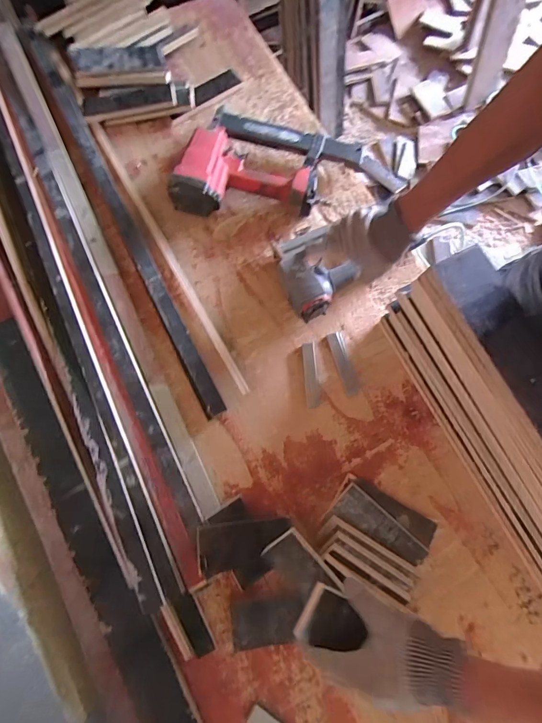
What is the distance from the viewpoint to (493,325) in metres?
0.456

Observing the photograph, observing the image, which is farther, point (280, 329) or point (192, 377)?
point (280, 329)

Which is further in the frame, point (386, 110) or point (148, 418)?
point (386, 110)

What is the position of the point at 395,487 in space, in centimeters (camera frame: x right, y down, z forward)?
(20.6, 20.8, 59.3)

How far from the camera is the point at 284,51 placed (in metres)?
1.211

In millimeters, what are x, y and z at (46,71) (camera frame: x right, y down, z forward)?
(-461, -597, 739)

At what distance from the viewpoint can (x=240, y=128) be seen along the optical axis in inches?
28.06

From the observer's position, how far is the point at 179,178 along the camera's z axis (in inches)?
24.34

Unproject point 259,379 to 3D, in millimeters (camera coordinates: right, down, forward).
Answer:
(-20, 32, 626)

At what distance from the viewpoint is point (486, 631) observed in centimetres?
55.2

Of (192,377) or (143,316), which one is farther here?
(143,316)

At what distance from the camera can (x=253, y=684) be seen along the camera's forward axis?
52.6cm

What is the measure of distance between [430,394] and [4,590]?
2.312ft

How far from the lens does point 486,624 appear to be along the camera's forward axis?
0.554 m

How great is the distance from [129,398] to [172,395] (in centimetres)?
6.8

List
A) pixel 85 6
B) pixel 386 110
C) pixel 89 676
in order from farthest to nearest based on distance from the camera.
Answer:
1. pixel 386 110
2. pixel 85 6
3. pixel 89 676

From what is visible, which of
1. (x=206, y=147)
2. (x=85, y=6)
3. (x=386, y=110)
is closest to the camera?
(x=206, y=147)

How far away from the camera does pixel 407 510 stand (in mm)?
578

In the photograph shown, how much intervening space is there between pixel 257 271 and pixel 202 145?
248 mm

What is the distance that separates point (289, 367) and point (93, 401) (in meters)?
0.325

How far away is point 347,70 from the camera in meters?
1.721

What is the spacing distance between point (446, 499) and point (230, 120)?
2.626ft

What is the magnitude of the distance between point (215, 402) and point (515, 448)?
42.9 cm
